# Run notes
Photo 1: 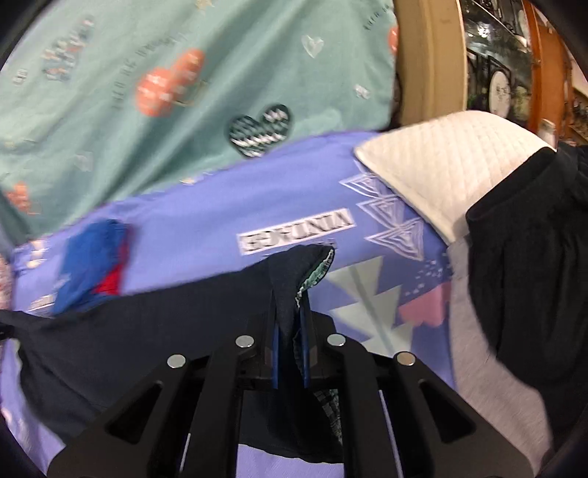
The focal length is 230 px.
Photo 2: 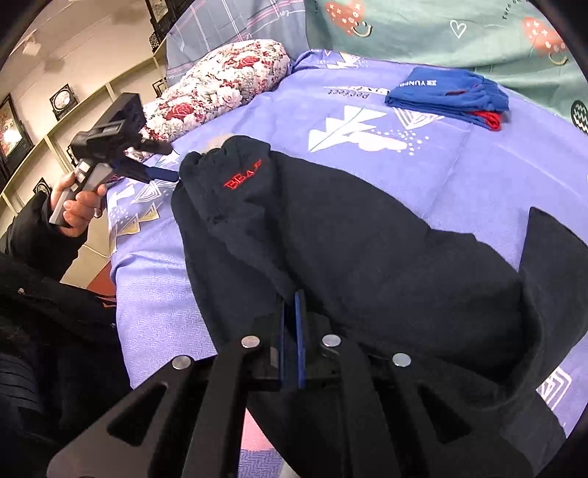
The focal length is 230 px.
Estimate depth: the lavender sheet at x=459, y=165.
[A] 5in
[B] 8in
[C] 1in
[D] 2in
B
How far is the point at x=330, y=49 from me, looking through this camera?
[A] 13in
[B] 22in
B
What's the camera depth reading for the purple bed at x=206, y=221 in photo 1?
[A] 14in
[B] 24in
A
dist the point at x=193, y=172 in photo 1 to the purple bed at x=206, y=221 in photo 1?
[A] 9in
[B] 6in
B
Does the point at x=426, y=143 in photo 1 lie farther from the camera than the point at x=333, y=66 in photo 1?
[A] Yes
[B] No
B
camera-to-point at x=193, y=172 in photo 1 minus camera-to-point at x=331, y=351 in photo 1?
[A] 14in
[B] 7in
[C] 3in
A
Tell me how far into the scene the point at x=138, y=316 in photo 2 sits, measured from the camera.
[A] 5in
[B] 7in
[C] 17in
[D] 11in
B
